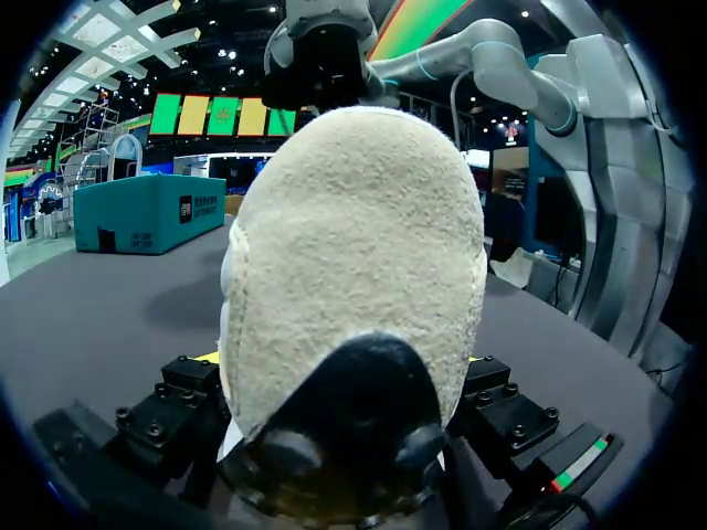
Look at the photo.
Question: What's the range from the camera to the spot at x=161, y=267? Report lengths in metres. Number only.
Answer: 0.26

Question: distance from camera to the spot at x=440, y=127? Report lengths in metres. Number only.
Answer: 2.20

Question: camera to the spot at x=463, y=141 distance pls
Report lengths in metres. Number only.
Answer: 2.27

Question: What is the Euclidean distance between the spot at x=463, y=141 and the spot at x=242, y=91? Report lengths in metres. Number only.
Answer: 4.34

